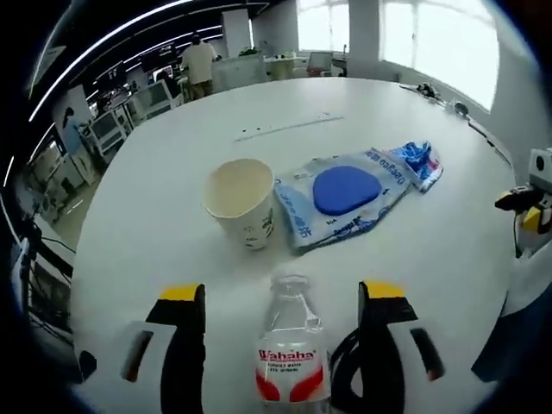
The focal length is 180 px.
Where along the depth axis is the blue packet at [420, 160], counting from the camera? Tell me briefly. Along the camera's viewing axis, the blue packet at [420, 160] is 0.255m out.
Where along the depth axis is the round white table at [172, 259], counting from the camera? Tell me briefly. Along the camera's viewing axis, the round white table at [172, 259] is 0.193m out.
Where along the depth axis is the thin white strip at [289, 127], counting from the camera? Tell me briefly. Along the camera's viewing axis, the thin white strip at [289, 127] is 0.392m out.
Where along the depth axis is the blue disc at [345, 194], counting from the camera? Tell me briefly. Along the camera's viewing axis, the blue disc at [345, 194] is 0.228m out.
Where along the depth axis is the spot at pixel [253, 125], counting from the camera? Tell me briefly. Along the camera's viewing axis, the spot at pixel [253, 125] is 0.413m out.
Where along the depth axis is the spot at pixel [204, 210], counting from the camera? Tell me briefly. Along the camera's viewing axis, the spot at pixel [204, 210] is 0.242m out.
